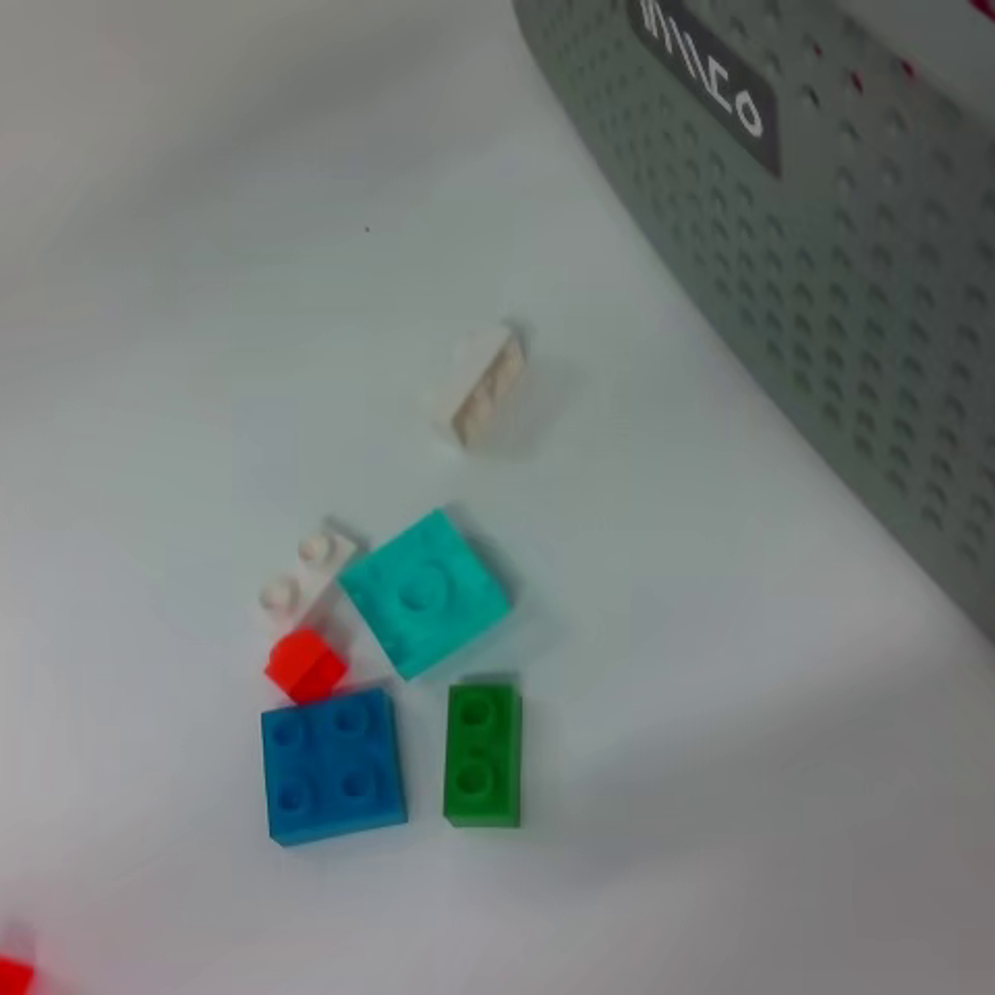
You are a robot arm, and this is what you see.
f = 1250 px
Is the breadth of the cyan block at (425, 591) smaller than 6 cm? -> yes
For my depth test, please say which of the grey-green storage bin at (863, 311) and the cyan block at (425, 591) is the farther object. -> the cyan block
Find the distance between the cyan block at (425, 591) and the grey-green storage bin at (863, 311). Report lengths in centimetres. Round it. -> approximately 12 cm
